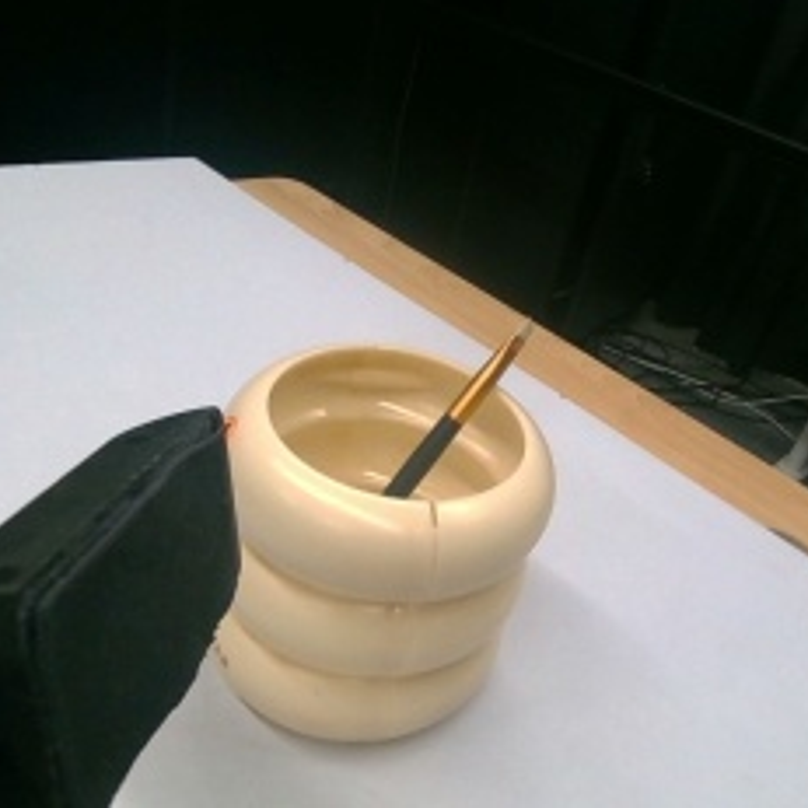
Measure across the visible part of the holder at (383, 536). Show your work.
Real size: about 12.7 cm
Edges: (373, 740), (399, 352)
Size in pixels = sqrt((399 - 373)^2 + (740 - 352)^2) = 389 px
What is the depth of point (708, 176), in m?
2.072
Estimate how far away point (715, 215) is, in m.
2.090
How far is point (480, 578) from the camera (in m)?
0.213
